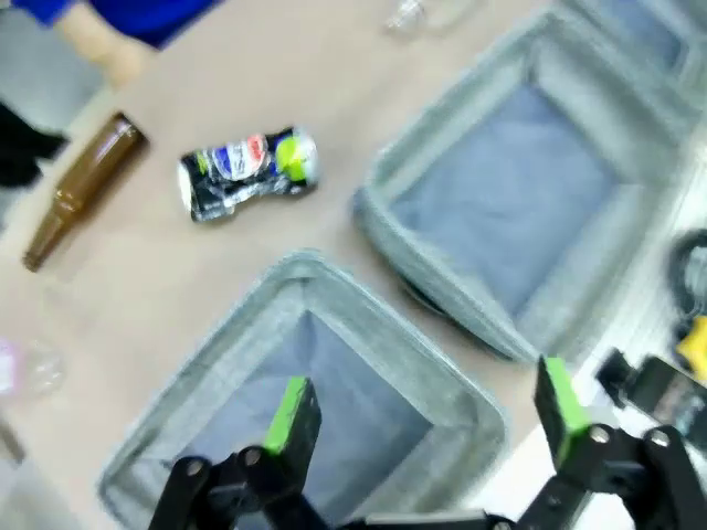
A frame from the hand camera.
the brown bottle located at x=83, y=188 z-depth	13.1 in.
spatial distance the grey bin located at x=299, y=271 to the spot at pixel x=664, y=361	18.7 in.
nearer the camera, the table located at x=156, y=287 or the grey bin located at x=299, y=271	The grey bin.
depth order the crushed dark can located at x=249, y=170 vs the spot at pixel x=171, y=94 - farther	The spot at pixel x=171, y=94.
